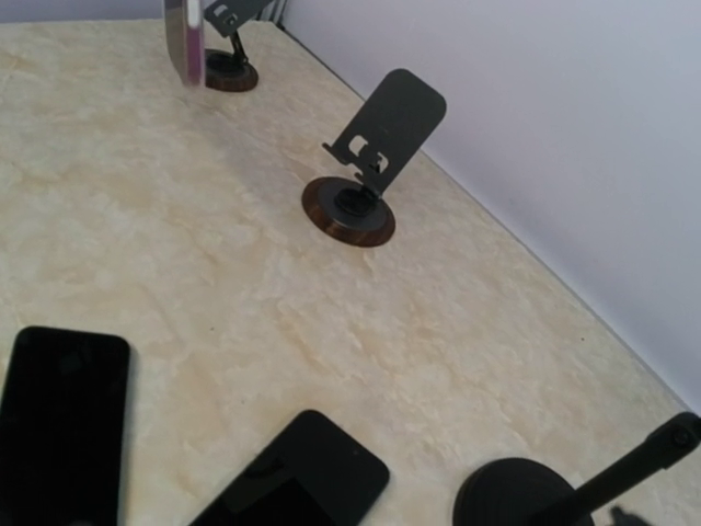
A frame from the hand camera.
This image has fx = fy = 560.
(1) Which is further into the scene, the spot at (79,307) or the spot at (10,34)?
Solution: the spot at (10,34)
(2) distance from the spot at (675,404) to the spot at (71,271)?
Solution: 22.3 inches
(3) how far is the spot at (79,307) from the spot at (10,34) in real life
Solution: 15.4 inches
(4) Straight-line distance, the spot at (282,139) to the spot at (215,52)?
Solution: 6.7 inches
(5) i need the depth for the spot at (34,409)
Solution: 10.9 inches
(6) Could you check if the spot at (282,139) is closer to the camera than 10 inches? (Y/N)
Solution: N
